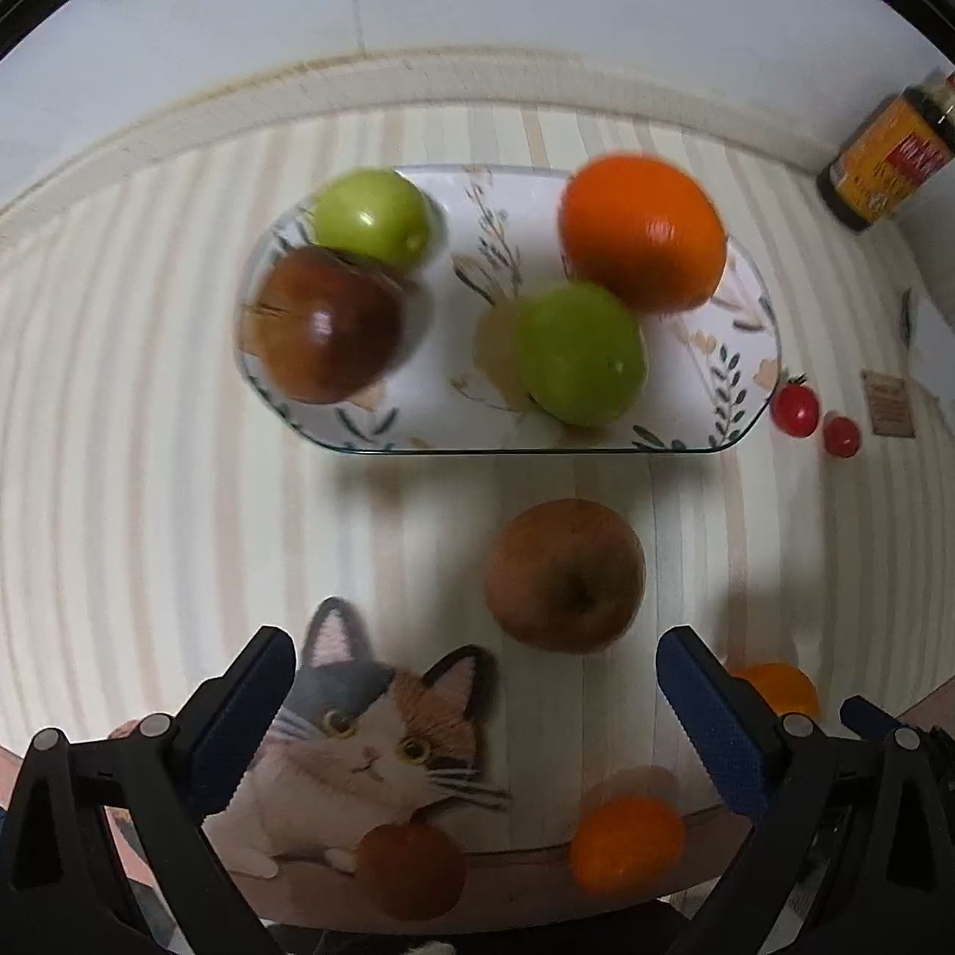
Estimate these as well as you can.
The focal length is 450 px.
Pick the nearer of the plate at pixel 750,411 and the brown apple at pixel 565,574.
The brown apple.

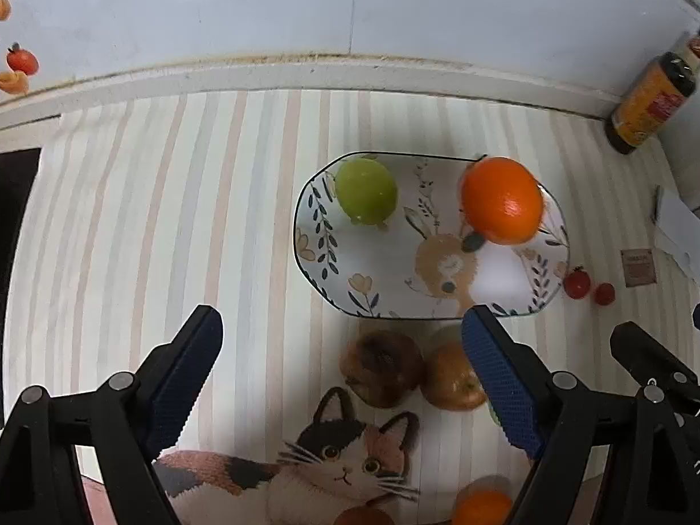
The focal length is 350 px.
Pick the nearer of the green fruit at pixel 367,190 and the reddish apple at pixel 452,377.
The reddish apple.

